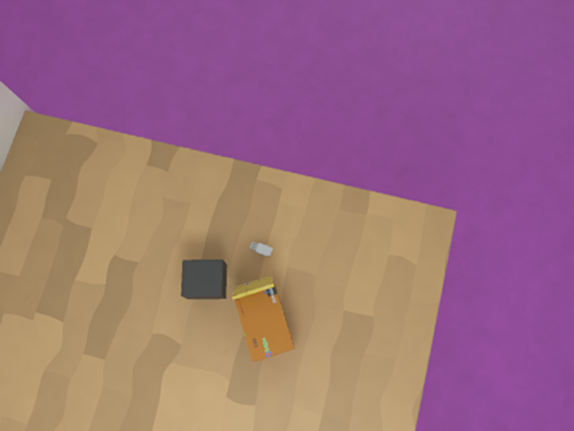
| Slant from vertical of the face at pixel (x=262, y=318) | 90 degrees |
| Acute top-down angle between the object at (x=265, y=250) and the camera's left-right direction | 20 degrees |
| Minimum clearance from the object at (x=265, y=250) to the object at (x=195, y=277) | 4.5 centimeters |
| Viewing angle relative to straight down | 14 degrees |
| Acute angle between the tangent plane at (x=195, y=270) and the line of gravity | 90 degrees |
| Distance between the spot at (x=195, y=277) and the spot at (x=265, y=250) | 12.1 centimeters |
